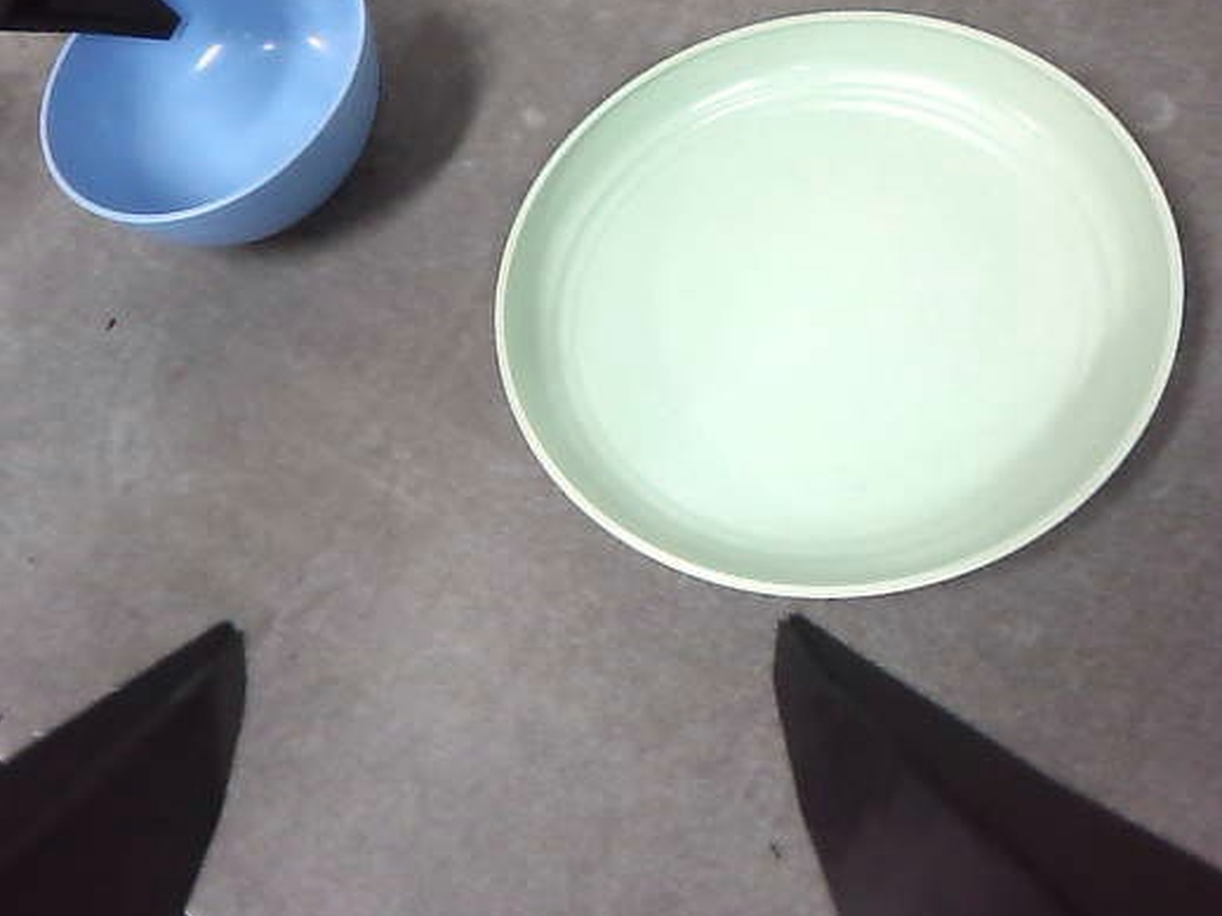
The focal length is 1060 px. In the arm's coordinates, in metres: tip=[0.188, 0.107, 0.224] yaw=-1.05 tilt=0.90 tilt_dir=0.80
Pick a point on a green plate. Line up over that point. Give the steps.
Green plate: pixel (837, 302)
Going straight down, the gripper lands at: (744, 834)
Error right in the image ≈ 0.046 m
Error up in the image ≈ 0.157 m
Image right, in the arm's axes = (cos(yaw), sin(yaw)) = (cos(-1.05), sin(-1.05)) = (0.498, -0.867)
Image up, in the arm's axes = (-sin(yaw), cos(yaw)) = (0.867, 0.498)
Move = error right · image right + error up · image up = 0.046 · (0.498, -0.867) + 0.157 · (0.867, 0.498) = (0.159, 0.038) m
Target = tip + move = (0.188, 0.107) + (0.159, 0.038) = (0.347, 0.145) m
Distance to move = √(0.159² + 0.038²) = 0.163 m
Already lined up (within 0.02 m)? 0.163 ≥ 0.02, so no
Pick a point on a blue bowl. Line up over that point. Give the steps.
Blue bowl: pixel (203, 137)
Going straight down, the gripper lands at: (744, 834)
Error right in the image ≈ -0.190 m
Error up in the image ≈ 0.269 m
Image right, in the arm's axes = (cos(yaw), sin(yaw)) = (cos(-1.05), sin(-1.05)) = (0.498, -0.867)
Image up, in the arm's axes = (-sin(yaw), cos(yaw)) = (0.867, 0.498)
Move = error right · image right + error up · image up = -0.190 · (0.498, -0.867) + 0.269 · (0.867, 0.498) = (0.139, 0.299) m
Target = tip + move = (0.188, 0.107) + (0.139, 0.299) = (0.327, 0.406) m
Distance to move = √(0.139² + 0.299²) = 0.330 m
Already lined up (within 0.02 m)? 0.330 ≥ 0.02, so no
